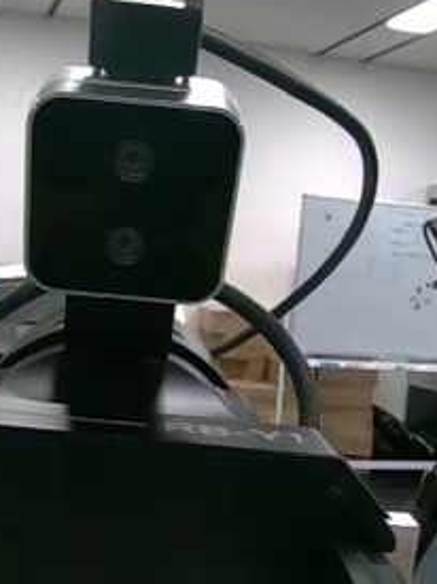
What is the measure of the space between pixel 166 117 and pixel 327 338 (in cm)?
461.4

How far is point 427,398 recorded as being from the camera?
17.424 feet

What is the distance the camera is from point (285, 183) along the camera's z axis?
17.636 ft

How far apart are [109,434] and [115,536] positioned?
0.065 ft

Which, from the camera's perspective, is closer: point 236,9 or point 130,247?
point 130,247

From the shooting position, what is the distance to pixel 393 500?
4.61 meters

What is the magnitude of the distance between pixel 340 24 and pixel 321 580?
527.1 cm

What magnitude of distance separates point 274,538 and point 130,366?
60mm

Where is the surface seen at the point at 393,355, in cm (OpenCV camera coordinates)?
(97.3, 37.0, 481.1)

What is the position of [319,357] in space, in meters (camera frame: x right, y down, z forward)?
(0.549, 0.375, 4.695)

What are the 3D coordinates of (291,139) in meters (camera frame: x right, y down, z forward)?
(0.442, -0.937, 5.417)

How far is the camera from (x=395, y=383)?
567.1 cm

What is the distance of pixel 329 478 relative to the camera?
158 mm

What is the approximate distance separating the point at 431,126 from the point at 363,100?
52.1cm

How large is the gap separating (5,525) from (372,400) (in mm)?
5170

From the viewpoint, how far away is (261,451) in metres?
0.16

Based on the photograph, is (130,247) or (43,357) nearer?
(130,247)

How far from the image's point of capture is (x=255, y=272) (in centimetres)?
528.1

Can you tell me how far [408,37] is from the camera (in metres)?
5.35

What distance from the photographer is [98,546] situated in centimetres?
15.5

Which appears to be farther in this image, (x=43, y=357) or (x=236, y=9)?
(x=236, y=9)

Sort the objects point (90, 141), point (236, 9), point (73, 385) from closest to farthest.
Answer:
point (90, 141) < point (73, 385) < point (236, 9)

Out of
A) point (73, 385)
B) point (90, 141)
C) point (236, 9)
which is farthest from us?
point (236, 9)
